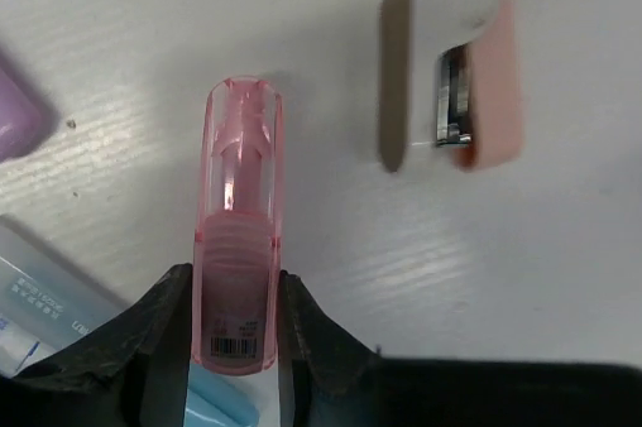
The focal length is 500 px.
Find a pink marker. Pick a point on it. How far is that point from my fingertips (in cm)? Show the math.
Where the fingertips would meet: at (235, 282), depth ≈ 14.9 cm
Pink marker: at (236, 241), depth ≈ 13.7 cm
Forward = object depth − fingertip depth = 13.7 − 14.9 = -1.2 cm
Right of the fingertips ≈ 0.1 cm
Down from the fingertips ≈ -1.3 cm
Total distance = √(forward² + right² + down²) = √((-1.2)² + 0.1² + (-1.3)²) = 1.8 cm
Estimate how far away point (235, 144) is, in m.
0.135
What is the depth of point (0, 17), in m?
0.153
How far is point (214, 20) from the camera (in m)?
0.161
